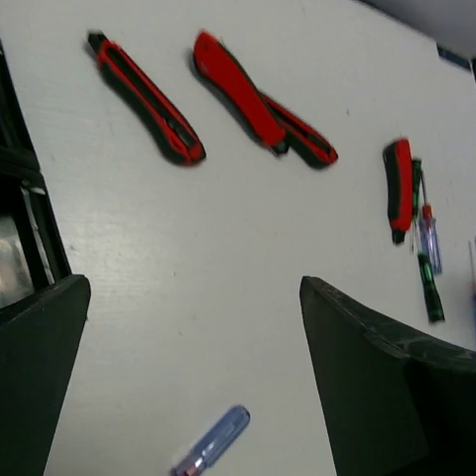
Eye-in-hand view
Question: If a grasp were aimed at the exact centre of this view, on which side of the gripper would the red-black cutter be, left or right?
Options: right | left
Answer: left

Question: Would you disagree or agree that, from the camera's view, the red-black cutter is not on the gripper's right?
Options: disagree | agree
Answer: agree

